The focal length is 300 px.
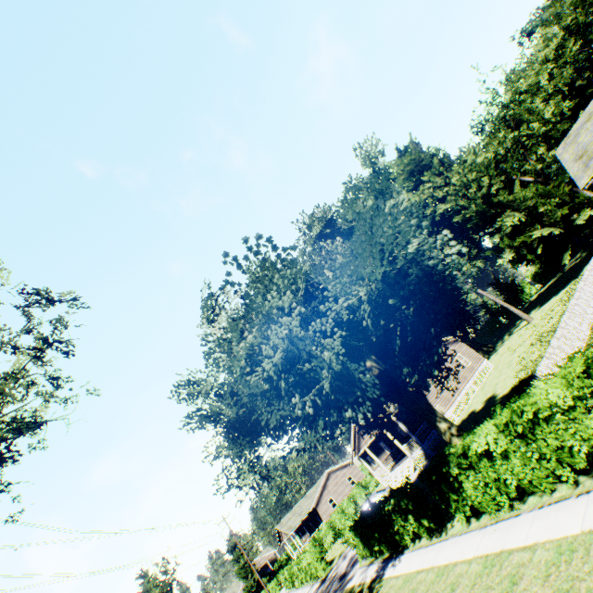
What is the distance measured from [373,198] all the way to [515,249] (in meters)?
24.1

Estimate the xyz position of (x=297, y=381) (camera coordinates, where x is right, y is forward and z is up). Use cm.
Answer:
(4, 945, -270)

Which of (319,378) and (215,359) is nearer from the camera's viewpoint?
(319,378)

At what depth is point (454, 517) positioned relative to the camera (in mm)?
12453

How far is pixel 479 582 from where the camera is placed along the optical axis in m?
7.81

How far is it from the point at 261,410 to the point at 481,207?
35476 millimetres

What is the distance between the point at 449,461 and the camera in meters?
10.4

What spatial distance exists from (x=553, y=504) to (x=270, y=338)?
871 centimetres

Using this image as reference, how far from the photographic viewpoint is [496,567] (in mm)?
7688

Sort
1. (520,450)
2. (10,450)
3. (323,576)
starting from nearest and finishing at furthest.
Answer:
(520,450)
(10,450)
(323,576)

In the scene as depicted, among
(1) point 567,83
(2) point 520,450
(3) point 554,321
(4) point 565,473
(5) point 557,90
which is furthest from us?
(5) point 557,90

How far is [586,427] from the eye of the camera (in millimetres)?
7023

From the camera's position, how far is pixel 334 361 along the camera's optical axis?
933 centimetres

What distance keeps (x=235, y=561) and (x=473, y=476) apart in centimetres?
6677

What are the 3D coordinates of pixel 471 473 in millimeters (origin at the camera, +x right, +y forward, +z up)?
(5881, 9984, -5975)

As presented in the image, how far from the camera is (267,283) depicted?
473 inches

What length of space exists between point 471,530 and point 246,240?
13.1 m

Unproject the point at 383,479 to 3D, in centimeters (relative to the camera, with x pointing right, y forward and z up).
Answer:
(924, 3162, -1952)

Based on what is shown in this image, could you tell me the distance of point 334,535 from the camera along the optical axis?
37.1 m

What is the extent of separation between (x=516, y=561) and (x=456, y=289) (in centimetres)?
690

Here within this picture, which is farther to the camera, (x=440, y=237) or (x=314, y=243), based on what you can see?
(x=314, y=243)

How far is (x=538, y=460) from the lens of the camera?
815 centimetres

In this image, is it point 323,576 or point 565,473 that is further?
point 323,576
